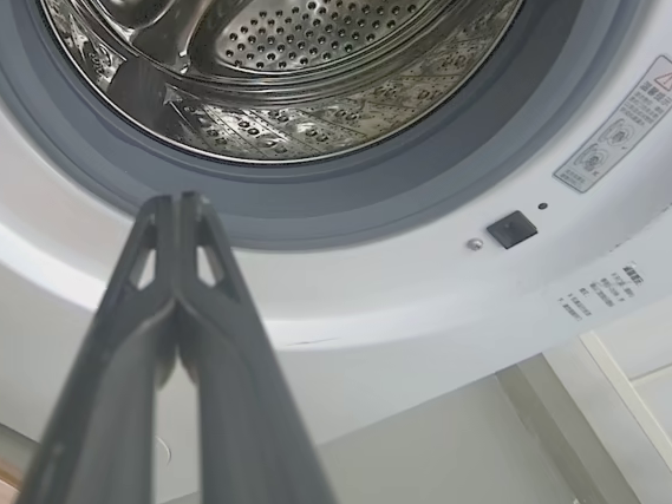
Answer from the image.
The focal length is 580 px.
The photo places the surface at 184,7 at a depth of 64.8 cm.
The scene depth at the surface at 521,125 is 34.4 cm.
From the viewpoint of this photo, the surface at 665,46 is 32.0 cm away.
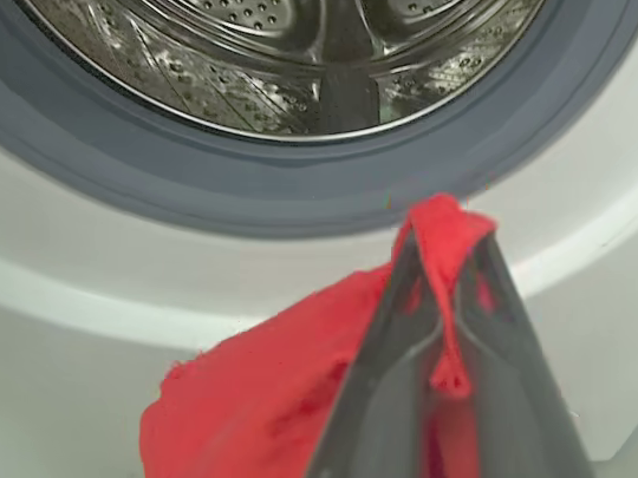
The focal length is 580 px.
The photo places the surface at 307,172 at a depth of 36.3 cm.
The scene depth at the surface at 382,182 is 32.9 cm.
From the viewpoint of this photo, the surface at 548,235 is 34.1 cm away.
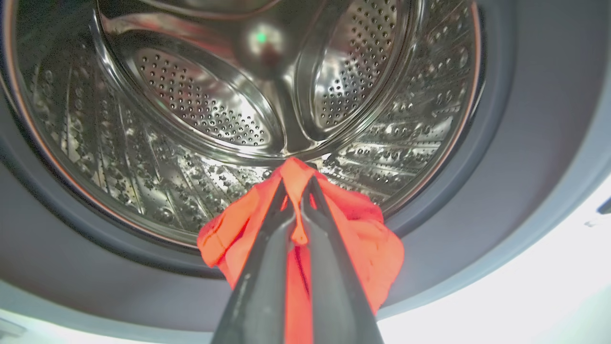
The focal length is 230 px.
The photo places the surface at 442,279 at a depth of 19.7 cm.
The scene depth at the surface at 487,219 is 17.2 cm.
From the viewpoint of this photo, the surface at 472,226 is 18.4 cm away.
